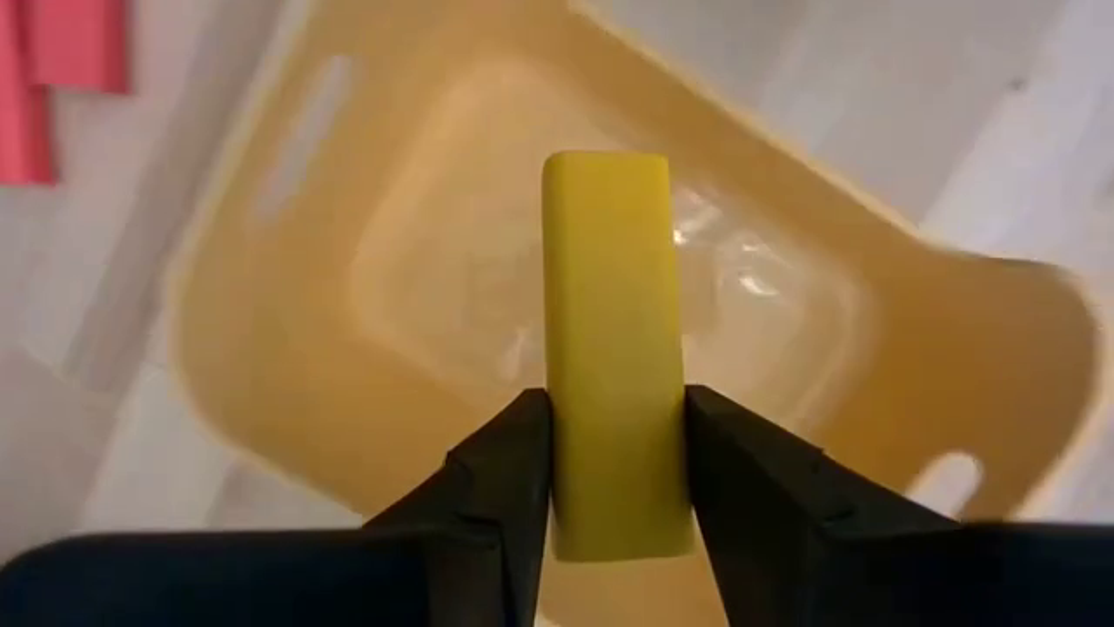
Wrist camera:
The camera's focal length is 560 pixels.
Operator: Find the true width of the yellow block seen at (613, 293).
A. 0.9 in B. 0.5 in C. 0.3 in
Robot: A.
